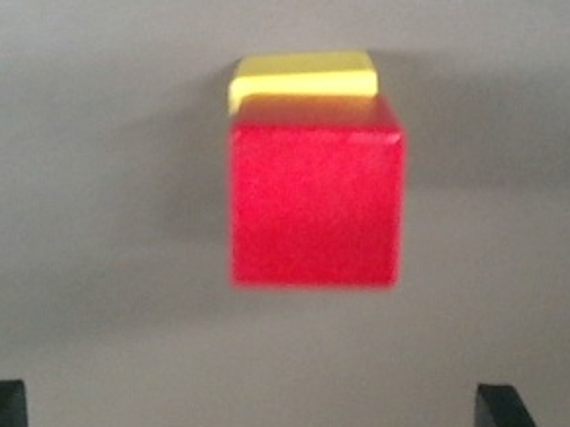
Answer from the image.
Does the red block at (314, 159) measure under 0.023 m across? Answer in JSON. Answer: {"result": false}
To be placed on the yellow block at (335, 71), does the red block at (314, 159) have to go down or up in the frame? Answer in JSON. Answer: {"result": "up"}
